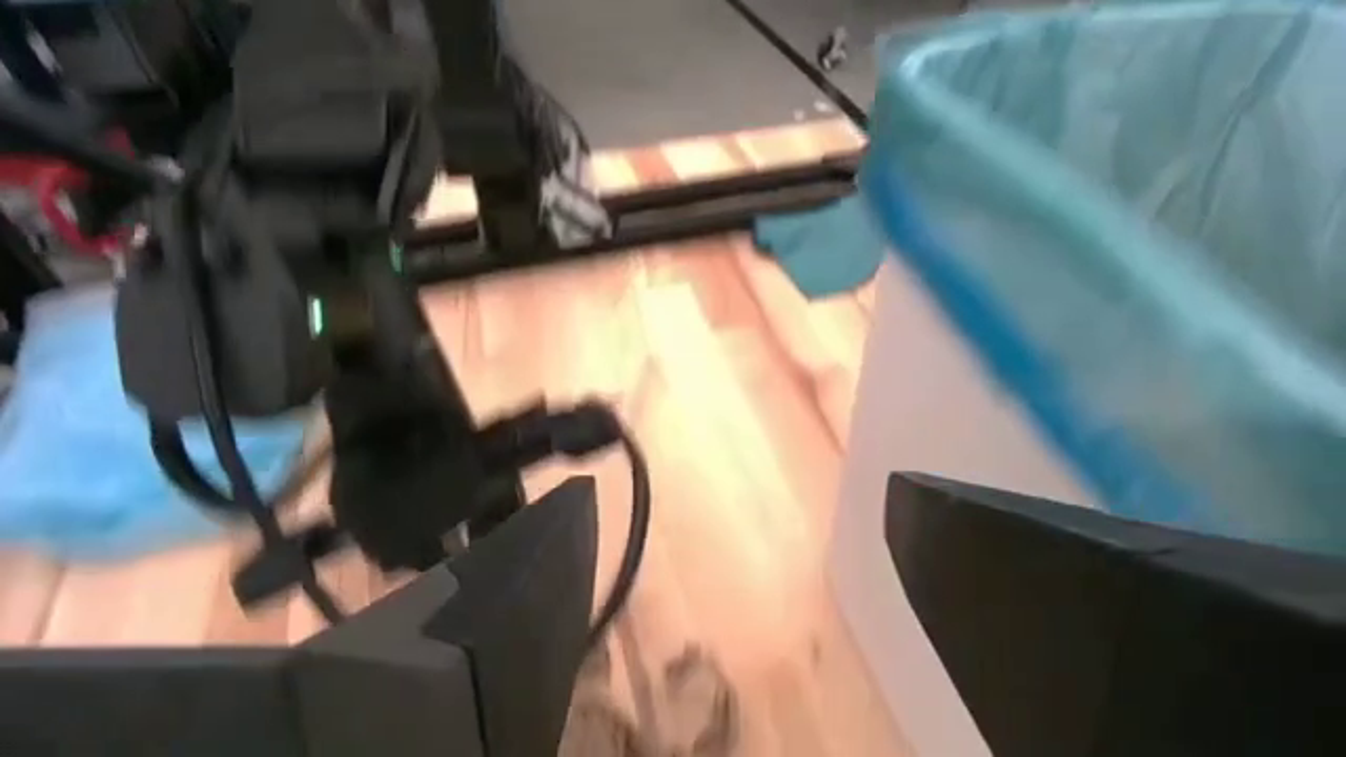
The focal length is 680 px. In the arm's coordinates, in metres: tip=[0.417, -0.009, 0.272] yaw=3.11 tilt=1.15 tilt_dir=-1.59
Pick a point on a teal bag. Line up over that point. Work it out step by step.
Teal bag: at (1115, 316)
Spot straight below the gripper: below the picture
Gap right in the picture ≈ 0.075 m
Gap up in the picture ≈ 0.038 m
Picture right, in the arm's axes = (cos(yaw), sin(yaw)) = (cos(3.11), sin(3.11)) = (-1.000, 0.032)
Picture up, in the arm's axes = (-sin(yaw), cos(yaw)) = (-0.032, -1.000)
Move = gap right · picture right + gap up · picture up = 0.075 · (-1.000, 0.032) + 0.038 · (-0.032, -1.000) = (-0.076, -0.036) m
Goal = tip + move = (0.417, -0.009) + (-0.076, -0.036) = (0.341, -0.045) m
Length of the move = √((-0.076)² + (-0.036)²) = 0.084 m
Lined up to begin with (within 0.02 m)? 0.084 ≥ 0.02, so no
